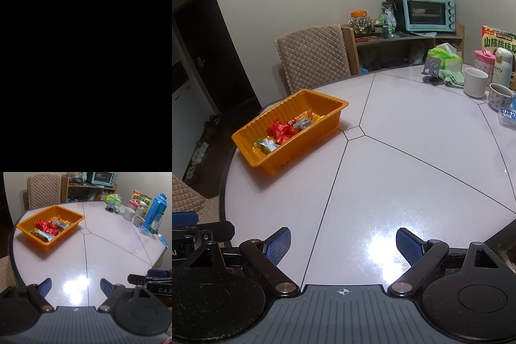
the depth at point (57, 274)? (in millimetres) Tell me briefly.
In this image, the depth of point (57, 274) is roughly 332mm.

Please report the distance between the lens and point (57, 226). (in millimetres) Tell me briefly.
Point (57, 226) is at a depth of 453mm.

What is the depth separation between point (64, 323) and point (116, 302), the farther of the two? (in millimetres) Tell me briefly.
Measured from the camera, point (116, 302) sits behind point (64, 323) by 23mm.

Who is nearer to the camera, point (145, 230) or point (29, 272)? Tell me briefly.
Measured from the camera, the closer of point (145, 230) and point (29, 272) is point (29, 272).

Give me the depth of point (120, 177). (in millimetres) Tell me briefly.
In camera coordinates, point (120, 177) has a depth of 1126mm.

